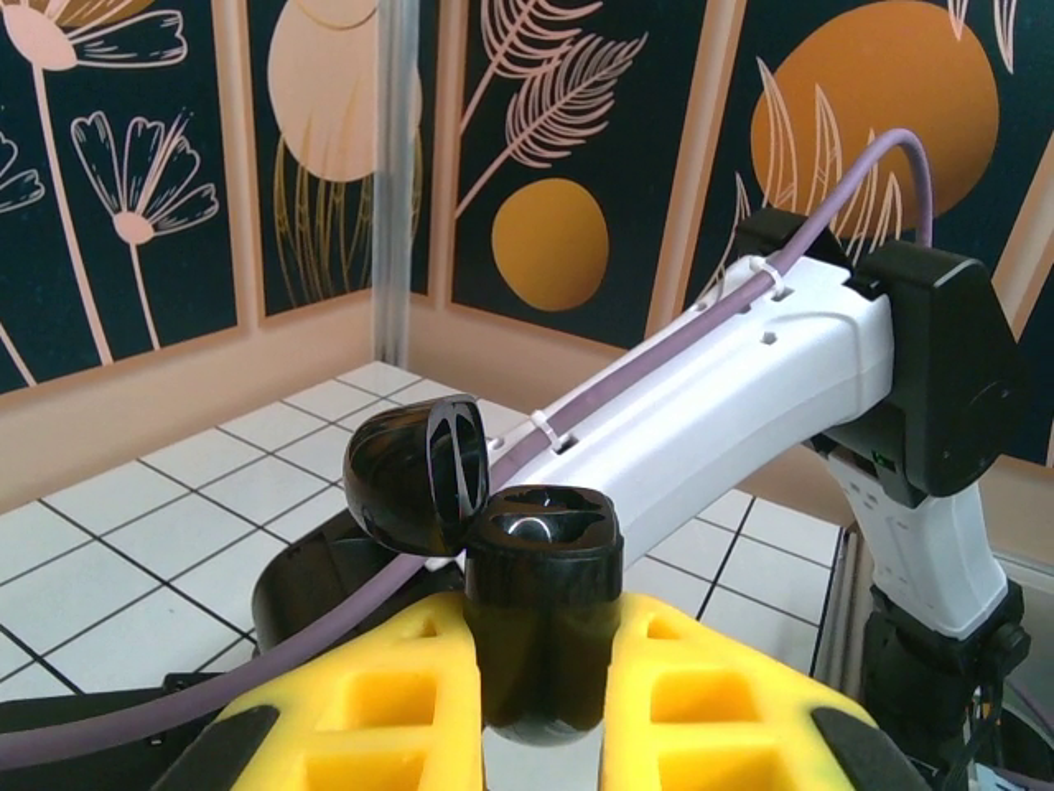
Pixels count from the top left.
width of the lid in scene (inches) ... 0.8
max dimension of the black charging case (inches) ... 1.3
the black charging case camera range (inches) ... 3.0
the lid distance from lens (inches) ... 3.2
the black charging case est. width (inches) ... 0.7
